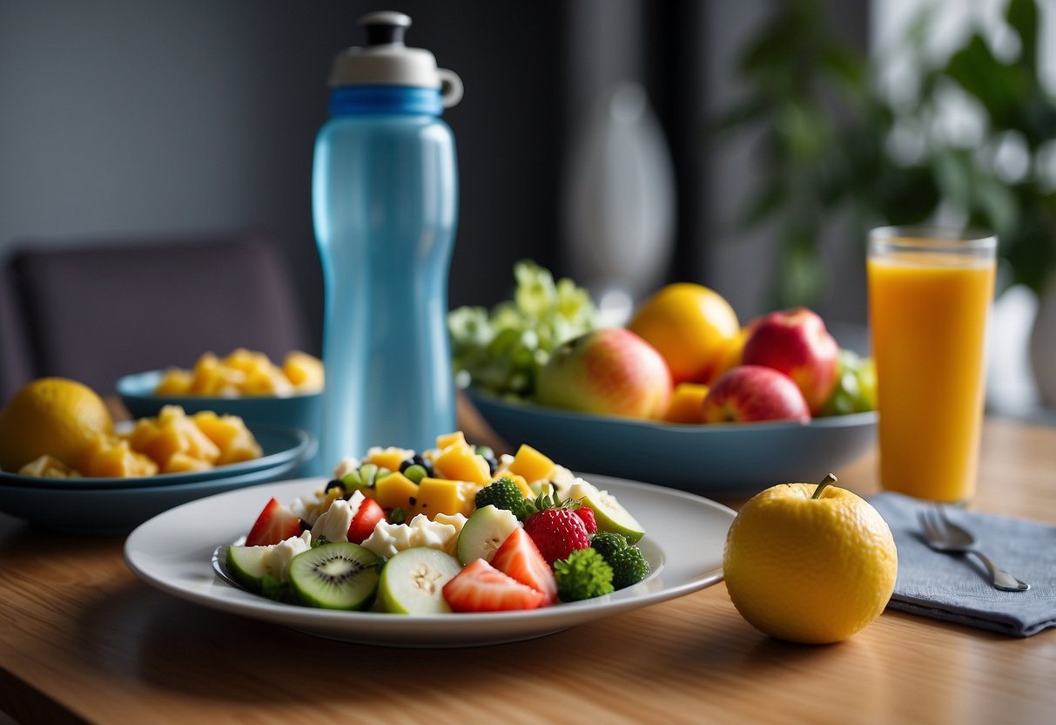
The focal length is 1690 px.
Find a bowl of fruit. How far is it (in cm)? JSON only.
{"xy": [668, 386], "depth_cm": 98.1}
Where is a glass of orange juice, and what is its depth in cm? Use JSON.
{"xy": [931, 355], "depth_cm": 91.8}
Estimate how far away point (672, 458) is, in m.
0.910
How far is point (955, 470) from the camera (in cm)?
92.6
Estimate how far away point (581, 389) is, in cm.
96.7
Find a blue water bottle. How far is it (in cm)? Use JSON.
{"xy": [386, 243], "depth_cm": 90.3}
